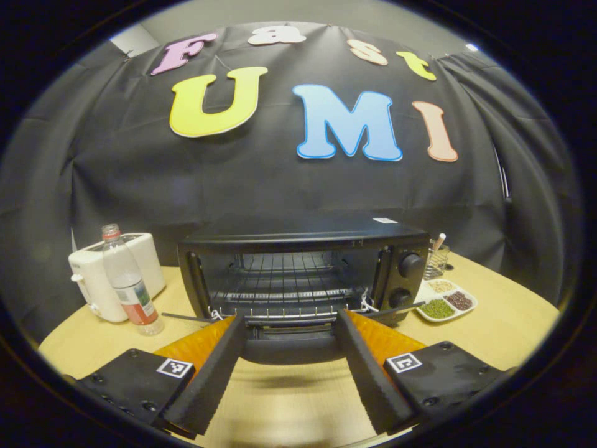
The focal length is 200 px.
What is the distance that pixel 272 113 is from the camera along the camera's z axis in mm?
530

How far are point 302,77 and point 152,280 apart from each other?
86.0 cm

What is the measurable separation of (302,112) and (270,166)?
0.232 metres

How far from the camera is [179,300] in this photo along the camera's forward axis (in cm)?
39.6

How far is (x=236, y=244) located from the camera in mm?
233

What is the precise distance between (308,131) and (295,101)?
134 mm

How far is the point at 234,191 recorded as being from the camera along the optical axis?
1.840 feet

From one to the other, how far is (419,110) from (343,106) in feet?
1.175

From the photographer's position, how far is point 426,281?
0.411 m

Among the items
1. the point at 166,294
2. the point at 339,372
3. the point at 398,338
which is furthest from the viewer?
the point at 166,294

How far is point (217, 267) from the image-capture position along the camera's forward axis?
0.330m

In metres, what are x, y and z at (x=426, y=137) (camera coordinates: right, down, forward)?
(0.500, -0.375, 0.582)

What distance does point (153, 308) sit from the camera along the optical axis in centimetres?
27.3

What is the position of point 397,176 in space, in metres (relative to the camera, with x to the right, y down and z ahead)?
(0.333, -0.180, 0.590)

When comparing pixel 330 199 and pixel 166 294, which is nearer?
pixel 166 294

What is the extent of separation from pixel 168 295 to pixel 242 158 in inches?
19.21

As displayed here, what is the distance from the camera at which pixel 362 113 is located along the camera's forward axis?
0.558 meters

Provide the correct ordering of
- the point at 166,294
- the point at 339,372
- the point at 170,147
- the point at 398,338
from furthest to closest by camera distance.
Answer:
1. the point at 170,147
2. the point at 166,294
3. the point at 339,372
4. the point at 398,338

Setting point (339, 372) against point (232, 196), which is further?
point (232, 196)

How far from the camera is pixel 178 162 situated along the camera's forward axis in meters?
0.507

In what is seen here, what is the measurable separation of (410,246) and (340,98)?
60.1 cm

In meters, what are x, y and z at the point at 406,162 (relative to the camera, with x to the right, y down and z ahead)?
(0.376, -0.239, 0.586)

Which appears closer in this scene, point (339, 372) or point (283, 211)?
point (339, 372)
